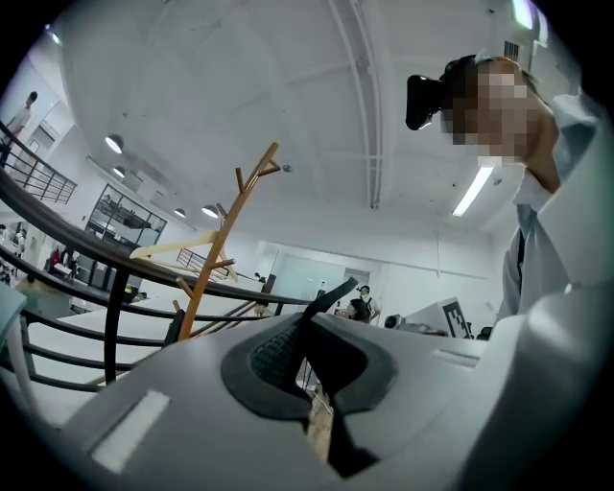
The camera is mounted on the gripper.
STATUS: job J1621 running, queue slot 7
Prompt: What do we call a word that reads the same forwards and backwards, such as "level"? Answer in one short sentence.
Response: It is called a palindrome.

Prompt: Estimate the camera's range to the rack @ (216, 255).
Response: 43 centimeters.

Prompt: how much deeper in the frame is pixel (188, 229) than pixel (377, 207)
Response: 233 centimeters.

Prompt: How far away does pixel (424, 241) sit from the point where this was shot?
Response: 252 centimeters.

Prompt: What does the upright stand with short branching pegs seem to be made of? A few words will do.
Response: Wood, by the look of it.

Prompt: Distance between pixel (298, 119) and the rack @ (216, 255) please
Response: 259 centimeters.

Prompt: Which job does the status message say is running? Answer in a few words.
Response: Job J1621.

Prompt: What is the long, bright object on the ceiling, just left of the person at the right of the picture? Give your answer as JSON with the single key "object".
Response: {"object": "ceiling light"}

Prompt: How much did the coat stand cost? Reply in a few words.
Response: Can't tell from the photo.

